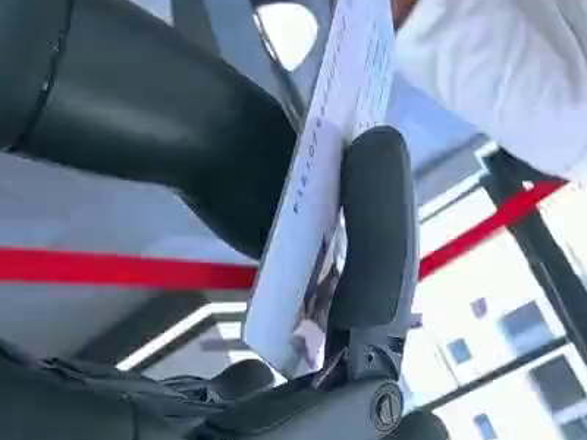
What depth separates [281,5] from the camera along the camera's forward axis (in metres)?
1.79

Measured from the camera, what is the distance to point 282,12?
5.925 ft

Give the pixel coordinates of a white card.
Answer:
[322,141]

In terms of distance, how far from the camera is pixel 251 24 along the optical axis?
1766mm

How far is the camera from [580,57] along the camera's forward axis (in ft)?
2.11

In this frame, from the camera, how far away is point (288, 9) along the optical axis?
1.81m

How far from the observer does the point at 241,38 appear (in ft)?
5.71

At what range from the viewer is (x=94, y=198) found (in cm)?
266.1

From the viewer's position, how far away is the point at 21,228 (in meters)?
2.67
